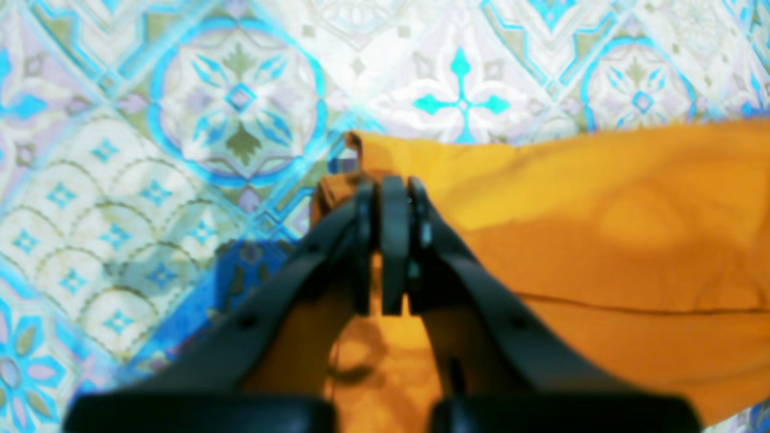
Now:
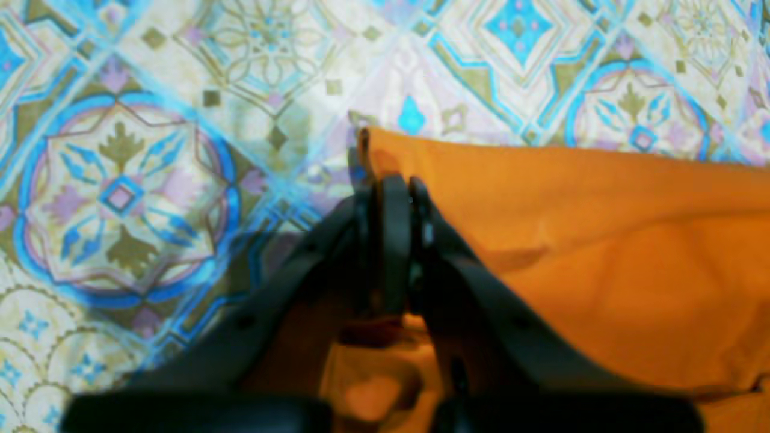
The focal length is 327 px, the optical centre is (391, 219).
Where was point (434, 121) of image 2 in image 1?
[478, 70]
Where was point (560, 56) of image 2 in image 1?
[582, 28]
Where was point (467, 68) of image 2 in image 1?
[507, 29]
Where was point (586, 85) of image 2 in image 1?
[600, 54]
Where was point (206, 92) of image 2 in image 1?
[304, 26]
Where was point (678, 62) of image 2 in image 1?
[674, 45]
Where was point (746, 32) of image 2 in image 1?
[734, 29]
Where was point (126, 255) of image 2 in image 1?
[236, 145]
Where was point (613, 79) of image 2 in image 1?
[622, 51]
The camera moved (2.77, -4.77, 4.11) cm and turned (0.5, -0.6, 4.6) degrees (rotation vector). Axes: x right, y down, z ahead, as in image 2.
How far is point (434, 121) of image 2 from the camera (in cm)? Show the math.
Same point in image 1: (478, 70)
Lens distortion: small
With the camera's turn undone = (478, 70) rotated by (-0.5, 0.6, -4.6) degrees = (469, 66)
Disparity in y = 66 - 121 = -55 px
Pixels from centre = 66 - 219 = -153 px
Depth = (focal length × move down - pixels from centre × move ahead) / disparity = (327 × (-4.77) - (-153) × 4.11) / (-55) = (-1559.79 - (-628.83)) / (-55) = -930.96 / (-55) = 16.9 cm
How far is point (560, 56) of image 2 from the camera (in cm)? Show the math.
Same point in image 1: (582, 28)
Lens distortion: small
With the camera's turn undone = (582, 28) rotated by (-0.5, 0.6, -4.6) degrees = (570, 16)
Disparity in y = 16 - 56 = -40 px
Pixels from centre = 16 - 219 = -203 px
Depth = (focal length × move down - pixels from centre × move ahead) / disparity = (327 × (-4.77) - (-203) × 4.11) / (-40) = (-1559.79 - (-834.33)) / (-40) = -725.46 / (-40) = 18.1 cm
